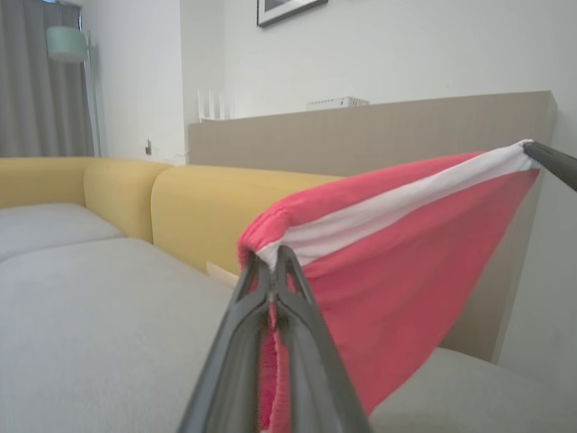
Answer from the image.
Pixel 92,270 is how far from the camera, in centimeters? 88.6 cm
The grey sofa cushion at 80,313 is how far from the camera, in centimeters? 65.0 cm
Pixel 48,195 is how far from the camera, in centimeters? 207.5 cm
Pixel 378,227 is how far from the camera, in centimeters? 16.1 cm
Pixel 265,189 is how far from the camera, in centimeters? 84.8 cm
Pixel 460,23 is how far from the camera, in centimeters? 98.5 cm
